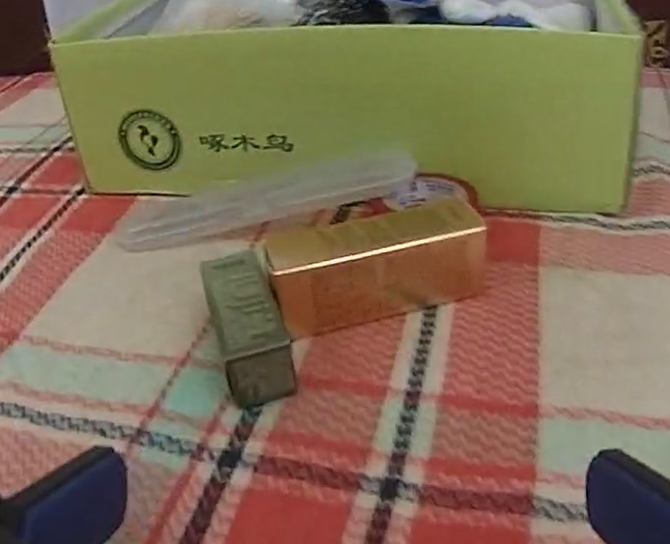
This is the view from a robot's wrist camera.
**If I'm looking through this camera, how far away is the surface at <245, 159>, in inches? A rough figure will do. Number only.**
13

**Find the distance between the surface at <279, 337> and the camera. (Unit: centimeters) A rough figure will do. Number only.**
23

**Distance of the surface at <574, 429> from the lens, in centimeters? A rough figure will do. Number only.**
21

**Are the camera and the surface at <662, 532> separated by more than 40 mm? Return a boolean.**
true

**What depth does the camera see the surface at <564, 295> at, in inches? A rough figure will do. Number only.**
11

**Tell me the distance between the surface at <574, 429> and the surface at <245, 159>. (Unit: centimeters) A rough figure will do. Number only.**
20

